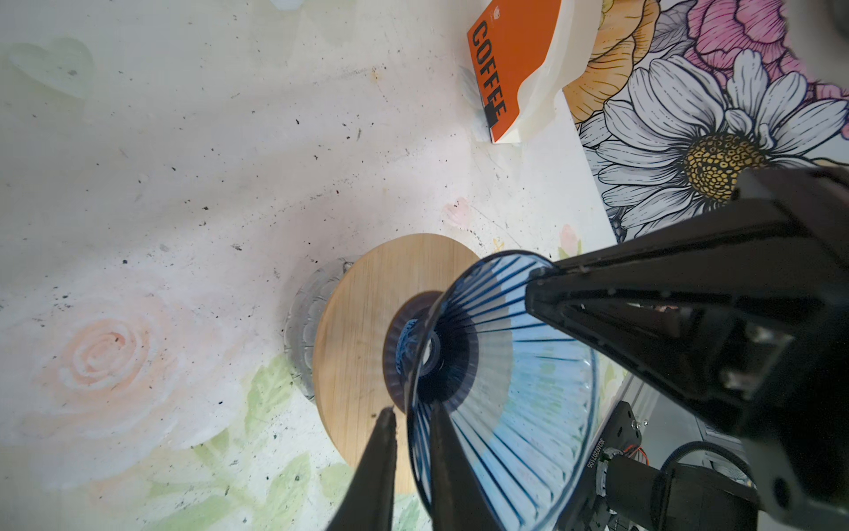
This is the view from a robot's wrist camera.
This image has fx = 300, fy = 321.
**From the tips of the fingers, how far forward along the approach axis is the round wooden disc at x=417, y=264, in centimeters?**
7.7cm

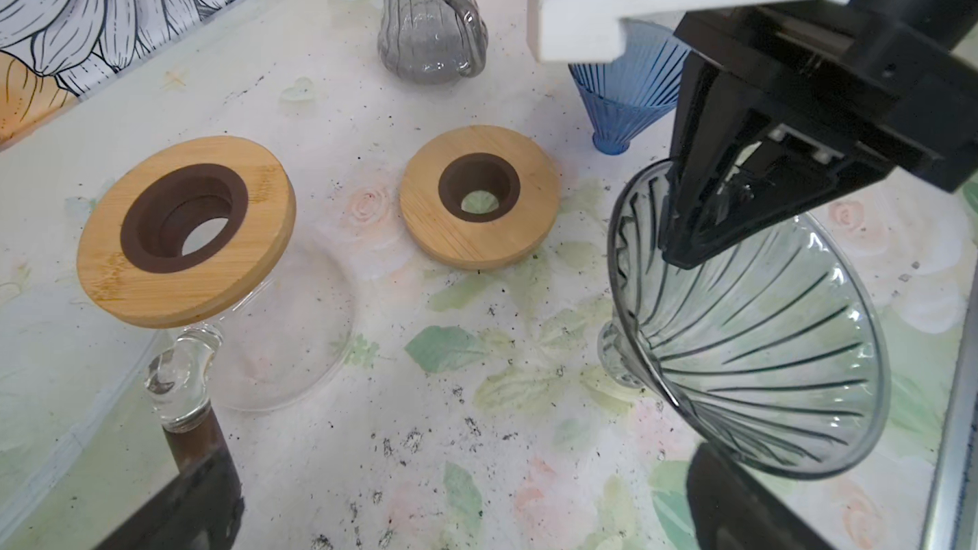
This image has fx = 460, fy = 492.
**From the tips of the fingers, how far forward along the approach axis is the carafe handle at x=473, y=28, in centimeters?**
33.4cm

